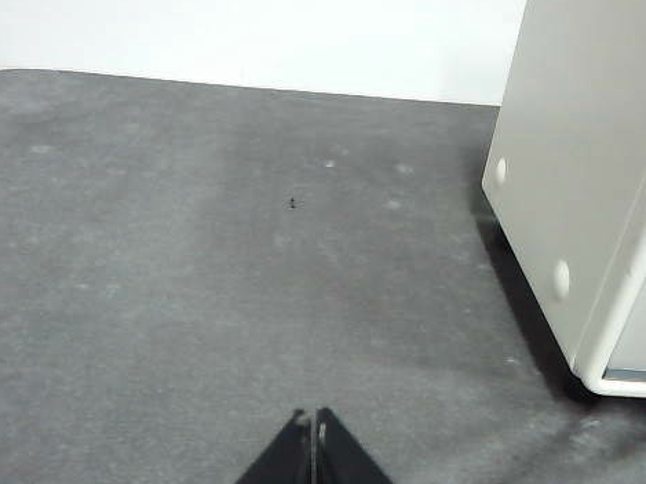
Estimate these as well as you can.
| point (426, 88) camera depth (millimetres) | 687 |
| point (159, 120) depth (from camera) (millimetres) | 578 |
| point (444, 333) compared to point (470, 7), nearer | point (444, 333) |
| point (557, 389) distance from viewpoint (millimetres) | 305 |
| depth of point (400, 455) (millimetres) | 261 |
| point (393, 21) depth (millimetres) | 650 |
